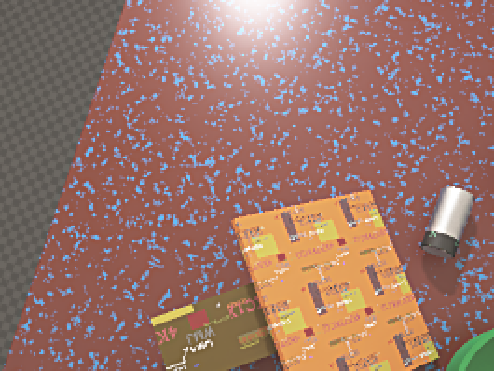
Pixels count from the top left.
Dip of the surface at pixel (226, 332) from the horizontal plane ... 0 deg
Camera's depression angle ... 73 deg
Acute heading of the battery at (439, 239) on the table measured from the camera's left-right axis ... 68 deg
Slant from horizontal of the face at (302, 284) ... 30 deg
